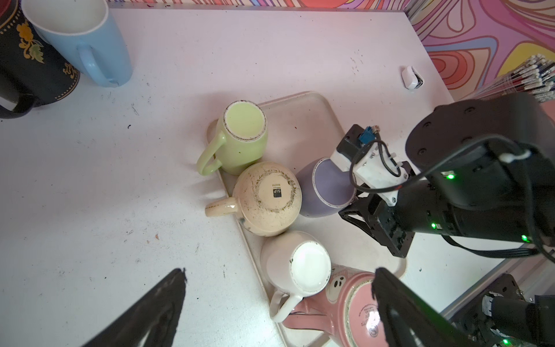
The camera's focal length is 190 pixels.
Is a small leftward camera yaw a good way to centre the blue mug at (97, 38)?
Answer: yes
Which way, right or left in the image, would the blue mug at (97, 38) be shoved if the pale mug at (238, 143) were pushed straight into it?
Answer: left
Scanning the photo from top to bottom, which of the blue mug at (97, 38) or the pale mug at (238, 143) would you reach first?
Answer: the blue mug
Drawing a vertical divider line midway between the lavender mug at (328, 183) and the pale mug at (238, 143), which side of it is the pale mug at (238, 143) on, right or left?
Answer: left
